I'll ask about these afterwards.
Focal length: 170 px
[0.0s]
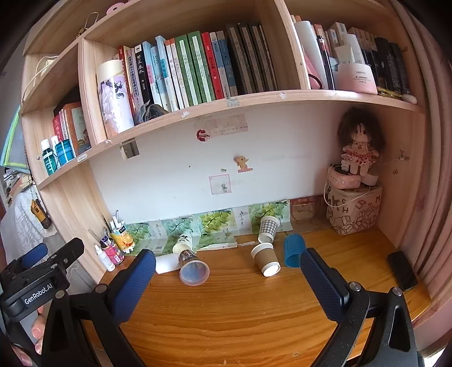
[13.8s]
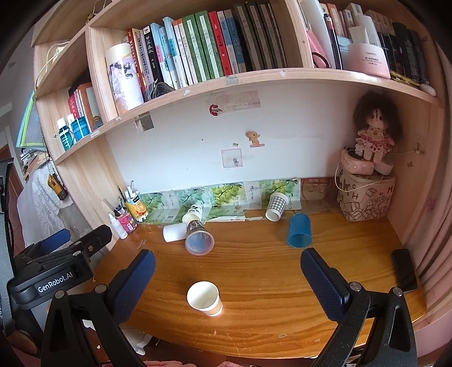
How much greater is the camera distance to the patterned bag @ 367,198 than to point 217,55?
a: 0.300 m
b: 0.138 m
b: 0.138 m
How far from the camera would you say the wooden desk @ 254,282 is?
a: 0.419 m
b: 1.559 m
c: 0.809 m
a: 0.419 m
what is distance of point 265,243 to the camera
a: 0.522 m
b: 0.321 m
a: 0.522 m
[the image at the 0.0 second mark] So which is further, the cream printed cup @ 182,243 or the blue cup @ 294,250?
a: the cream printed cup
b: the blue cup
a: the cream printed cup
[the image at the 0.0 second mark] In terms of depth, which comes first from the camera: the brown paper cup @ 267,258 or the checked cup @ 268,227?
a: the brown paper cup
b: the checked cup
a: the brown paper cup
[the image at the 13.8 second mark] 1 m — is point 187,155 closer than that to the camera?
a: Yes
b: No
a: Yes
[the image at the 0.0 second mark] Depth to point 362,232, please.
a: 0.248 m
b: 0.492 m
b: 0.492 m
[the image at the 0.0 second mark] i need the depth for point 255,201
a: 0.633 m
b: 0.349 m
a: 0.633 m
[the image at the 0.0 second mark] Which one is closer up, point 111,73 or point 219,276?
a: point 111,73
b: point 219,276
a: point 111,73
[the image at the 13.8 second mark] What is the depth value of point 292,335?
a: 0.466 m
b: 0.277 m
b: 0.277 m
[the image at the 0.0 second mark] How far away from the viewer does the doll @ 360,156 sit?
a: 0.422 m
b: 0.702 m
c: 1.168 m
a: 0.422 m
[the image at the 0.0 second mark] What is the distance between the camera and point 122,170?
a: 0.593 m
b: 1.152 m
a: 0.593 m
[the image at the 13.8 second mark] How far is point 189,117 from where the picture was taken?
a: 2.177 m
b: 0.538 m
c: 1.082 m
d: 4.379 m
b: 0.538 m
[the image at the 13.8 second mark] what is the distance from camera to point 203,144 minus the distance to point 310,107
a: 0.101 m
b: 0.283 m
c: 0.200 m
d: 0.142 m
d: 0.142 m
